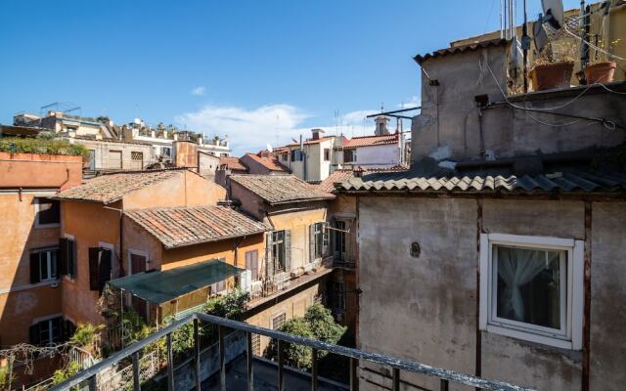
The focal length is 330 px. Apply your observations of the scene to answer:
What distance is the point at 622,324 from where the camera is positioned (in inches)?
153

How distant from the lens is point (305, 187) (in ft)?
66.7

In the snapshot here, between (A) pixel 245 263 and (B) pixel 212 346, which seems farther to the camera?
(A) pixel 245 263

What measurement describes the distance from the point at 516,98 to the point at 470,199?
2009 millimetres

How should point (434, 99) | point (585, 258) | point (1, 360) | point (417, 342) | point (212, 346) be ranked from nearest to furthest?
1. point (585, 258)
2. point (417, 342)
3. point (434, 99)
4. point (212, 346)
5. point (1, 360)

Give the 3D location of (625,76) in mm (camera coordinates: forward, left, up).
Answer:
(5559, -5199, 1977)

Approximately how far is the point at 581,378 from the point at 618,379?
354 millimetres

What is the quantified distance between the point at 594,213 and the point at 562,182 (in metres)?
0.54

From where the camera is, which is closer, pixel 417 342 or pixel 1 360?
pixel 417 342

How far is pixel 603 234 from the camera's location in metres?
3.96

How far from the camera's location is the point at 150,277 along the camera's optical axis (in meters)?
9.77

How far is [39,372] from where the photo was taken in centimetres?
1401

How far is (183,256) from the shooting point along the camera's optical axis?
11539 millimetres

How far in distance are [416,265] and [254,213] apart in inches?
458

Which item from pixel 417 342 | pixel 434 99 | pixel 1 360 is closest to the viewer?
pixel 417 342

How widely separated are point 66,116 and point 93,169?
51.6 feet

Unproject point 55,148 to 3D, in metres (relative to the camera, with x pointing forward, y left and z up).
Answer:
(16.08, 12.40, 2.28)

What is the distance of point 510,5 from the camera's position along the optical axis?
259 inches

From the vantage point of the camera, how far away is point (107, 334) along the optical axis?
11555 millimetres

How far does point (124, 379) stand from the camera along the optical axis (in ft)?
28.1

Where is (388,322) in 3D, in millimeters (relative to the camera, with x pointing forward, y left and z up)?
(5469, -1241, -2073)

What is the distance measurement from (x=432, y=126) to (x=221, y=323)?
535cm

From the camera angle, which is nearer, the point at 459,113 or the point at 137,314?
the point at 459,113
